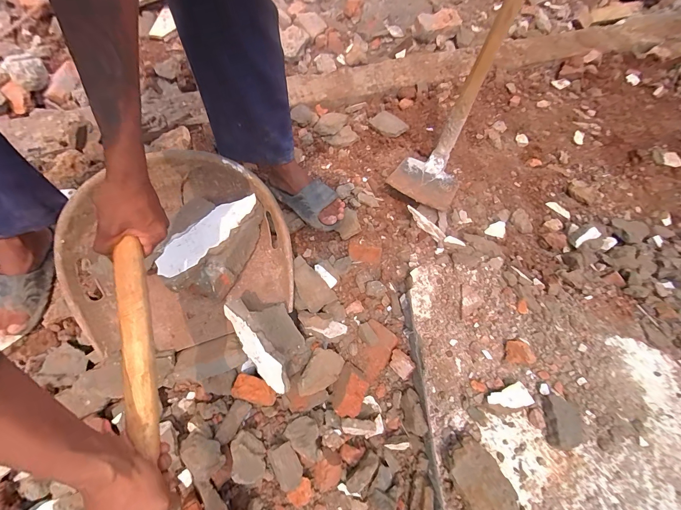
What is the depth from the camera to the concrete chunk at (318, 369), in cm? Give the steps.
Opposite edges: (328, 349), (301, 396)
True size across the view ≈ 11.3 cm
Size in the image = sqrt((328 - 301)^2 + (396 - 349)^2) = 54 px
Focal length ≈ 300 px
Distance = focal length * true size / size in the image = 300 * 11.3 / 54 = 62.8 cm
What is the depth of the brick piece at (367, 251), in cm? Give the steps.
Opposite edges: (348, 249), (381, 255)
True size across the view ≈ 8.3 cm
Size in the image = sqrt((381 - 348)^2 + (255 - 249)^2) = 34 px
Distance = focal length * true size / size in the image = 300 * 8.3 / 34 = 73.2 cm
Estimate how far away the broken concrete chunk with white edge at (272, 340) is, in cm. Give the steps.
Opposite edges: (229, 300), (285, 393)
True size across the view ≈ 21.9 cm
Size in the image = sqrt((285 - 229)^2 + (393 - 300)^2) = 109 px
Distance = focal length * true size / size in the image = 300 * 21.9 / 109 = 60.3 cm
